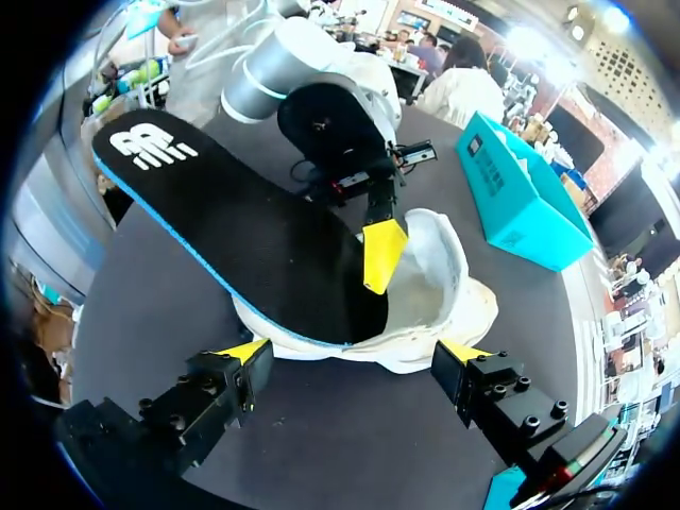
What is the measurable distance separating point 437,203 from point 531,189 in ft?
0.588

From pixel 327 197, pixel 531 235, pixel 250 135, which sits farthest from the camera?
pixel 250 135

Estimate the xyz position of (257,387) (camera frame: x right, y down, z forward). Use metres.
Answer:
(-0.043, 0.056, 0.081)

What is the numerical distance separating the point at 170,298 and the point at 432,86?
1252 millimetres

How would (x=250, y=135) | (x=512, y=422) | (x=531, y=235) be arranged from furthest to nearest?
1. (x=250, y=135)
2. (x=531, y=235)
3. (x=512, y=422)

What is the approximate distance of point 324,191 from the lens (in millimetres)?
180

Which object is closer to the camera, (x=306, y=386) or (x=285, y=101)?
(x=285, y=101)

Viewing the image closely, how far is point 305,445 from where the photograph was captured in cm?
16.3

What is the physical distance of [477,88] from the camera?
68.9cm

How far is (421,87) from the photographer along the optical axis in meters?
1.816

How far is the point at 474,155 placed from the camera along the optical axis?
440 mm

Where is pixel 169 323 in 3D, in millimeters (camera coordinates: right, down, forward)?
(-212, 71, 183)

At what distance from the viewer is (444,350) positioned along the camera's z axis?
95mm

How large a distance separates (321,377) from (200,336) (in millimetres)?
139

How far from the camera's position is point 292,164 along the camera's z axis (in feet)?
1.135

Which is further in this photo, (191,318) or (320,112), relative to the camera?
(191,318)

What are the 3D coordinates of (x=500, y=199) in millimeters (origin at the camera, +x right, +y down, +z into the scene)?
(272, -116, 342)

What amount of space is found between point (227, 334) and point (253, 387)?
15.5 cm

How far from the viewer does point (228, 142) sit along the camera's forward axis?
346 millimetres

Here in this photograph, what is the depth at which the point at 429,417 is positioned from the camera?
20.3cm

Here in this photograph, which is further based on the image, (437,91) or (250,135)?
(437,91)

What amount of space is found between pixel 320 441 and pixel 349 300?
0.166m

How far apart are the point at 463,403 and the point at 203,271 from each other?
27.8 centimetres
